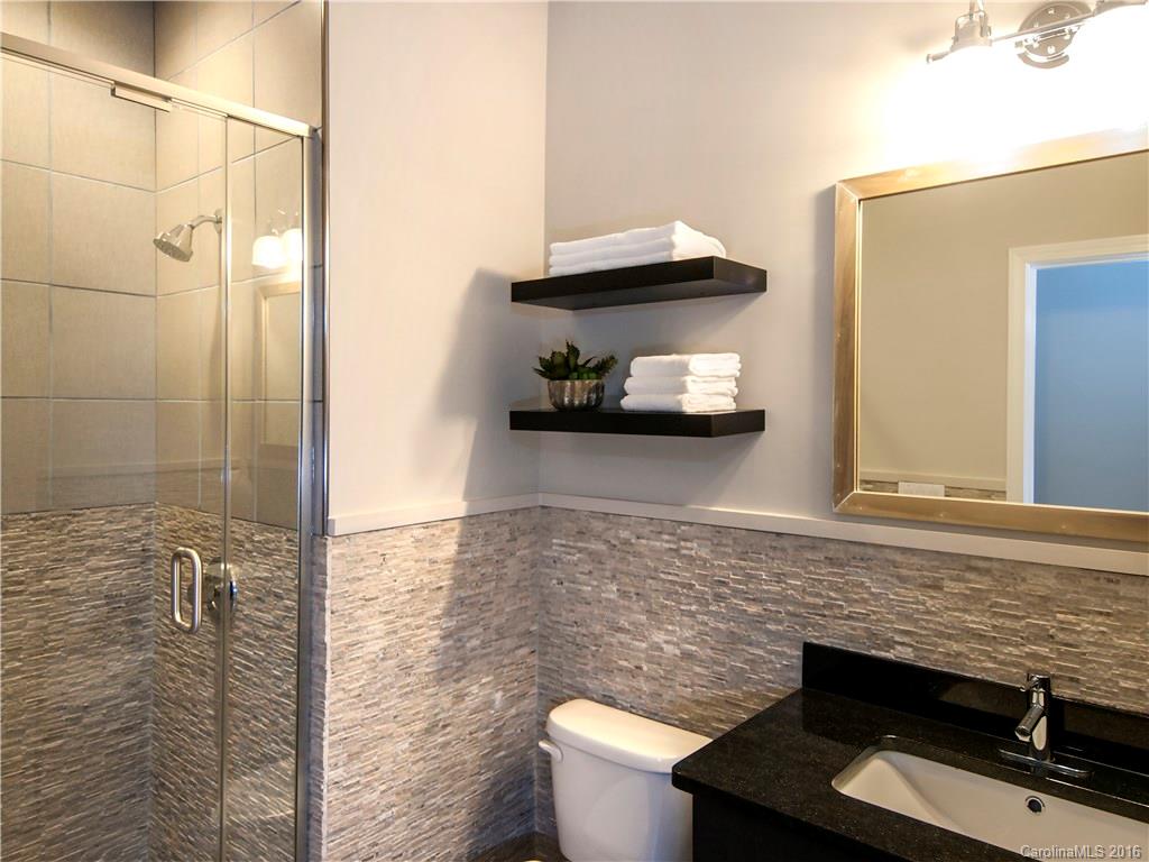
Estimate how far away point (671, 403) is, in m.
1.74
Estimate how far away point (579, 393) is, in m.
1.92
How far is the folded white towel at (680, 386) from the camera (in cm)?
175.1
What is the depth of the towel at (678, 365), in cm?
174.1
